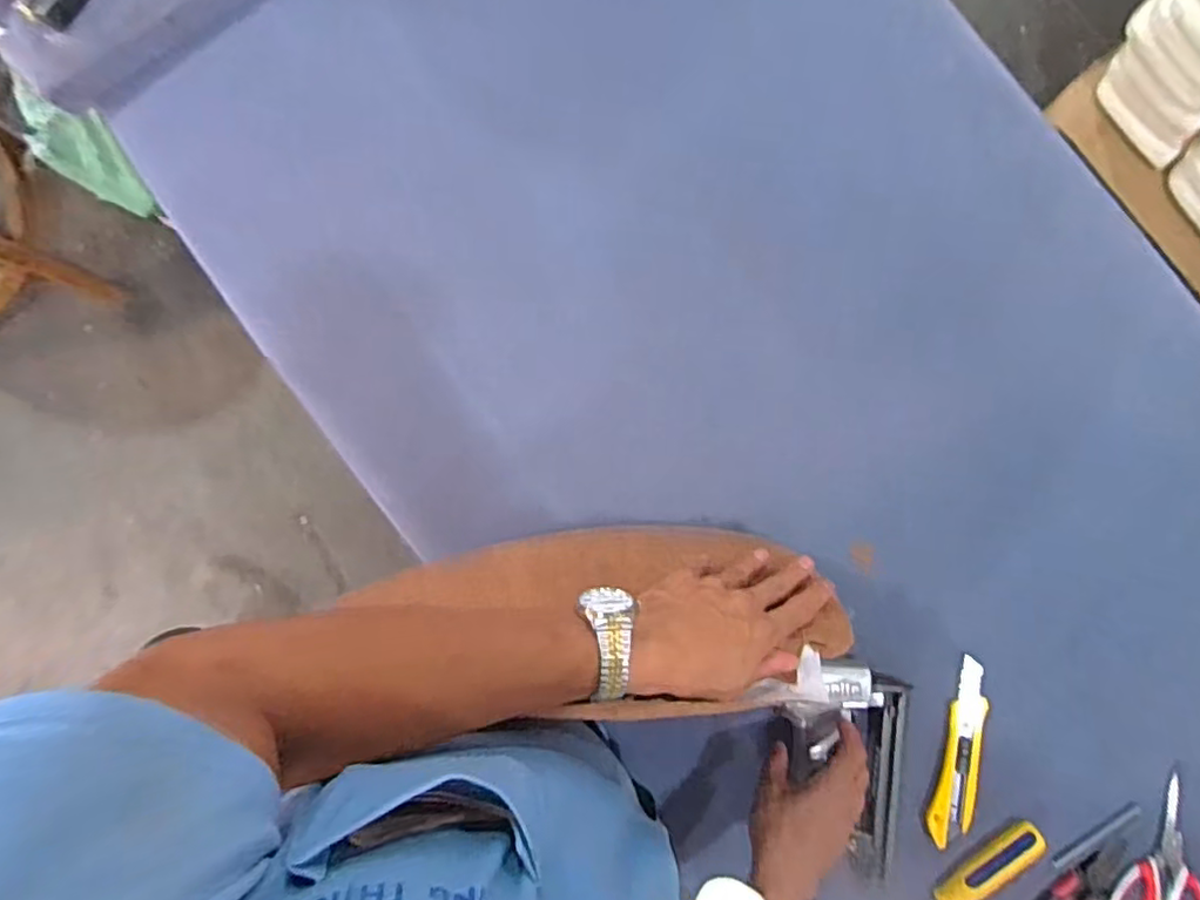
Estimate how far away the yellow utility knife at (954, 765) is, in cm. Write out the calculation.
Opposite edges: (982, 664), (938, 850)
Physical size across the view ≈ 17.8 cm
Size in pixels = sqrt((982 - 938)^2 + (850 - 664)^2) = 191 px
Focal length ≈ 700 px
Depth = focal length * physical size / size in pixels = 700 * 17.8 / 191 = 65.2 cm
